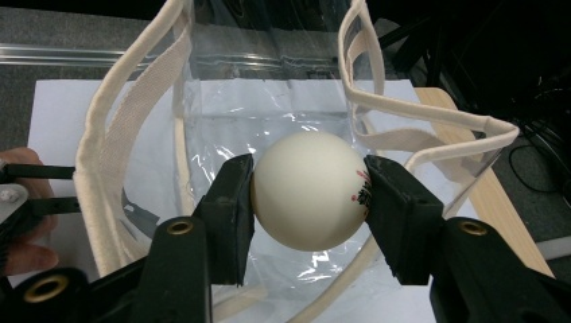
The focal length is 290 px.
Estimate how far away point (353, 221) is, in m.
0.086
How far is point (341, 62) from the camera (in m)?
0.198
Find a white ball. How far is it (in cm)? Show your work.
Pixel: (310, 182)
Edges: (311, 132), (311, 250)
Size in the image = 250 - 132 = 118 px
Physical size ≈ 3.7 cm
Distance from the camera = focal length × physical size / size in the image = 290 × 3.7 / 118 = 9.1 cm
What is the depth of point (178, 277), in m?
0.055
